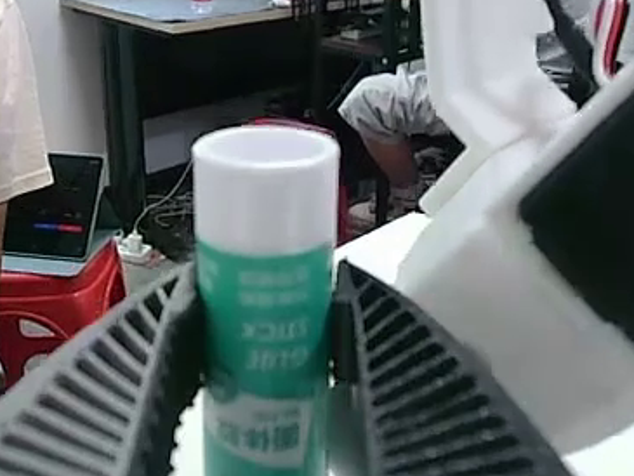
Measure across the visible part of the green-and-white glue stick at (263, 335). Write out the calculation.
Physical size ~ 1.7 cm
Edge pixels: (205, 335), (327, 336)
Size in the image = sqrt((327 - 205)**2 + (336 - 335)**2) = 122 px
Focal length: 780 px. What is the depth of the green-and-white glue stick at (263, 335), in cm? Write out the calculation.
Depth = focal length * physical size / size in the image = 780 * 1.7 / 122 = 10.9 cm
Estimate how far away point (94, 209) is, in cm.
131.5
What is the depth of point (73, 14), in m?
2.321
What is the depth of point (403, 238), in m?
0.747
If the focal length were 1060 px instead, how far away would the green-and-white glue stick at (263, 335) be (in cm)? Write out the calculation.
Depth = focal length * physical size / size in the image = 1060 * 1.7 / 122 = 14.8 cm
